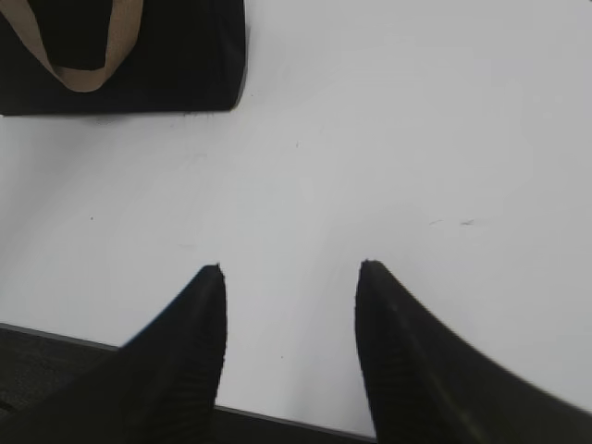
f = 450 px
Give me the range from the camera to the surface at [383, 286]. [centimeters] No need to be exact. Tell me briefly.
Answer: From the lens, the surface at [383, 286] is about 10 cm away.
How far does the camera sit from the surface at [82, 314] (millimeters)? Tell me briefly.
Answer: The depth of the surface at [82, 314] is 342 mm.
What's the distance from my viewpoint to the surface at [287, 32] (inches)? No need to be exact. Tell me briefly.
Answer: The estimated depth of the surface at [287, 32] from the camera is 21 in.
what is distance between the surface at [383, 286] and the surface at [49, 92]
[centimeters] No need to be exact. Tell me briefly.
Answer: The distance of the surface at [383, 286] from the surface at [49, 92] is about 43 cm.
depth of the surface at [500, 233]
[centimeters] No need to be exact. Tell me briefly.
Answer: From the viewpoint of this photo, the surface at [500, 233] is 38 cm away.
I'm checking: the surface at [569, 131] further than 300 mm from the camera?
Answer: yes
